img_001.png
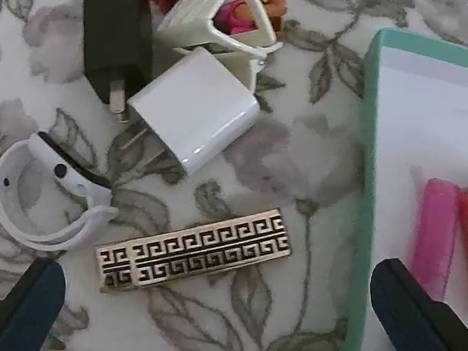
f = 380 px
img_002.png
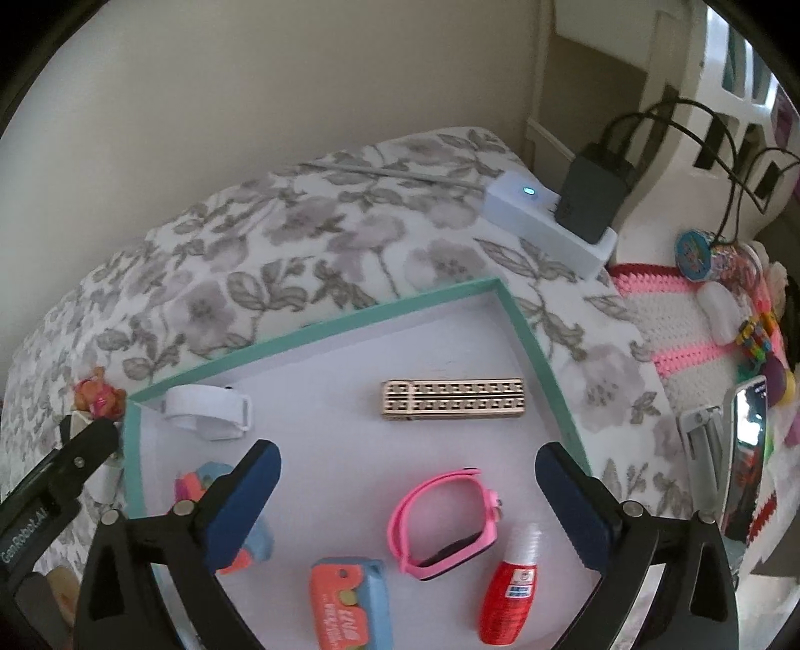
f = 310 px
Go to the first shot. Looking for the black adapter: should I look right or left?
left
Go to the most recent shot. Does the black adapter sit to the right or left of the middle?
right
